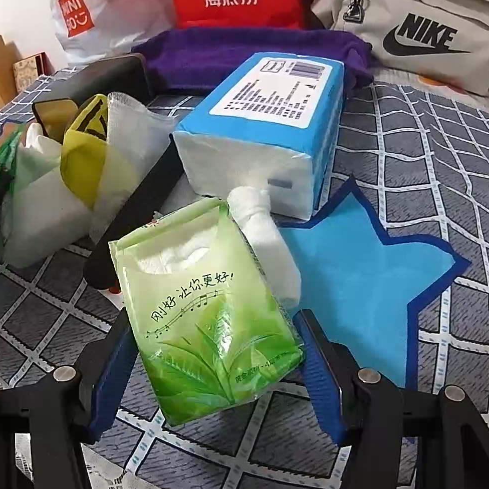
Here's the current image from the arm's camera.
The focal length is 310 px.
If the light green tissue pack at column 215, row 338 and the blue tissue pack at column 265, row 130 were slid sideways until both sat on one line of sight from the camera, which would be hidden behind the other, the light green tissue pack at column 215, row 338 or the blue tissue pack at column 265, row 130?
the blue tissue pack

Does the light green tissue pack at column 215, row 338 fail to be farther from the lens than the blue tissue pack at column 265, row 130?
yes

